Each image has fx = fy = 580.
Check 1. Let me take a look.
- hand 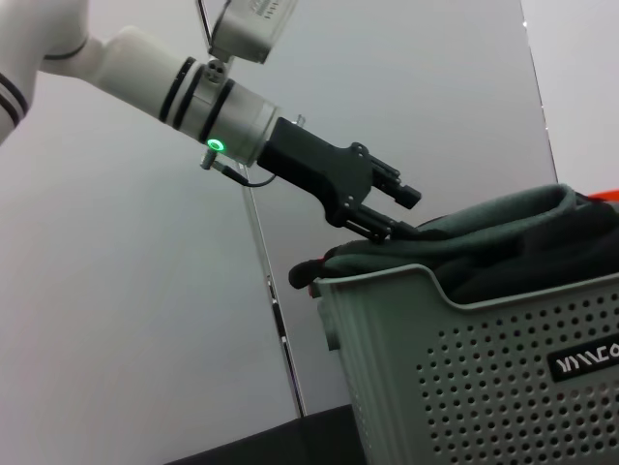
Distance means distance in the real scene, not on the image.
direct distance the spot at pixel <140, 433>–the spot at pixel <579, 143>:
62.6 centimetres
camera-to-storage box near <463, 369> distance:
41.6 centimetres
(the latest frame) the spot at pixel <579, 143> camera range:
71.9 centimetres
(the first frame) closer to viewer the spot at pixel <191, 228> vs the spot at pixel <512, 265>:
the spot at pixel <512, 265>
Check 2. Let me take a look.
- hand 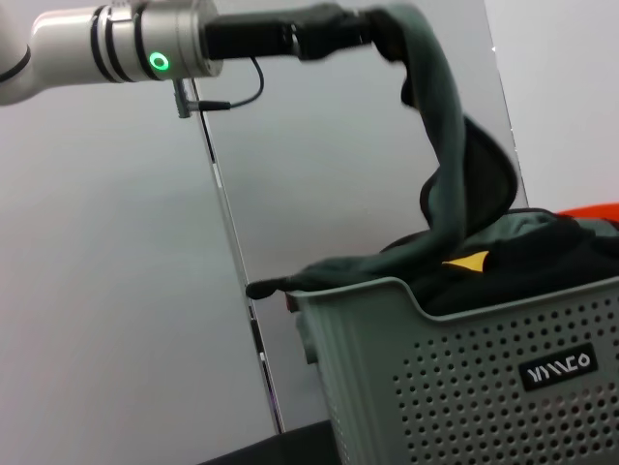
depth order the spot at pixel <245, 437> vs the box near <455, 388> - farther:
the spot at pixel <245, 437>
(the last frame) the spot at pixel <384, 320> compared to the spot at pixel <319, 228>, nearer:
the spot at pixel <384, 320>
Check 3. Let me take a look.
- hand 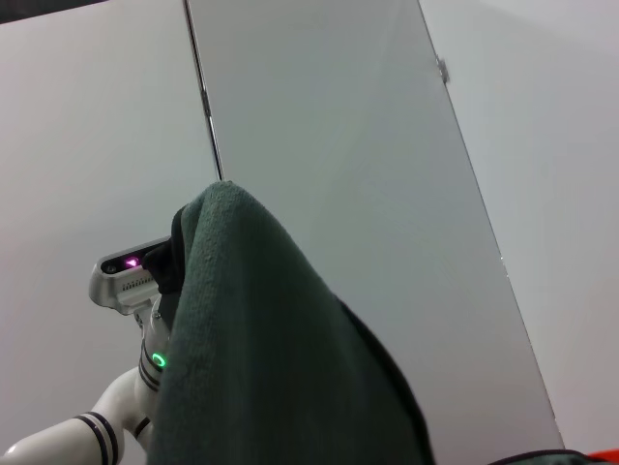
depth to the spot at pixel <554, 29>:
73.2 centimetres
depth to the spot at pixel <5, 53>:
90.9 centimetres
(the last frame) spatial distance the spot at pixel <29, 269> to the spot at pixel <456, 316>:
60.5 centimetres
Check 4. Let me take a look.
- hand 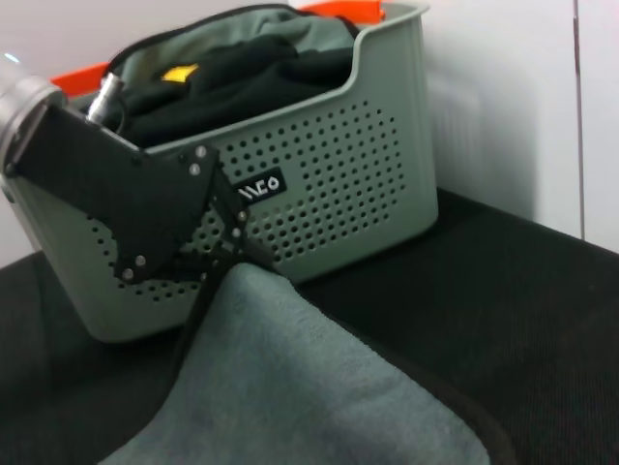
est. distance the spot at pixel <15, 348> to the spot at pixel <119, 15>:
37.8 centimetres
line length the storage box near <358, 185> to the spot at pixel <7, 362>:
33.2 centimetres
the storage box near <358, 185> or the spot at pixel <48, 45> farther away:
the spot at pixel <48, 45>
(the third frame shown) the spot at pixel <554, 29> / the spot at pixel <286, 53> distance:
40.1 centimetres
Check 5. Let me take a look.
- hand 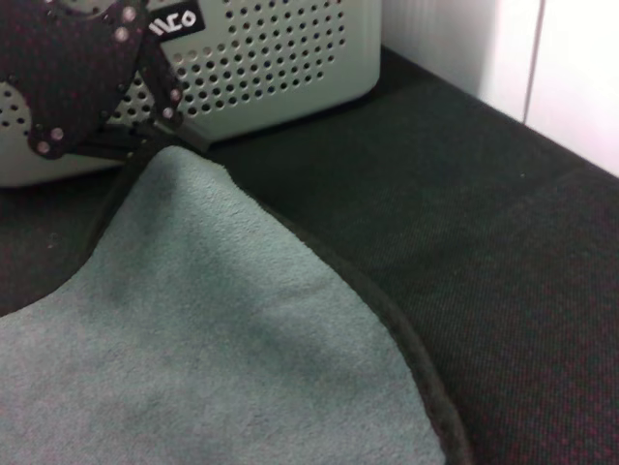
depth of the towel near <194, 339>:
30.7 centimetres
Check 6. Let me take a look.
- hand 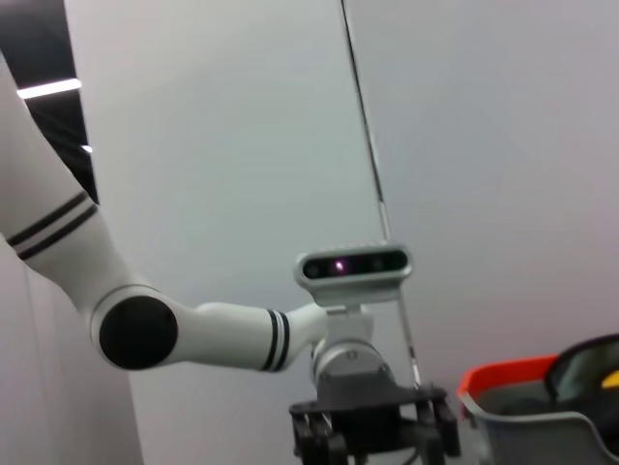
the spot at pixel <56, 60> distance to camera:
331.4 centimetres
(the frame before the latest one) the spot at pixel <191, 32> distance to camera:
38.8 centimetres
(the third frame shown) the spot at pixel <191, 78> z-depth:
91.6 centimetres
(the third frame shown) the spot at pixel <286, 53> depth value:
93.8 centimetres
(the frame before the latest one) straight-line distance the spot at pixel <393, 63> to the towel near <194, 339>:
33.2 centimetres
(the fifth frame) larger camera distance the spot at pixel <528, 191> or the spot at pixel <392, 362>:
the spot at pixel <528, 191>
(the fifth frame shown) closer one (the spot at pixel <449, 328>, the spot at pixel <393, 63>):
the spot at pixel <449, 328>
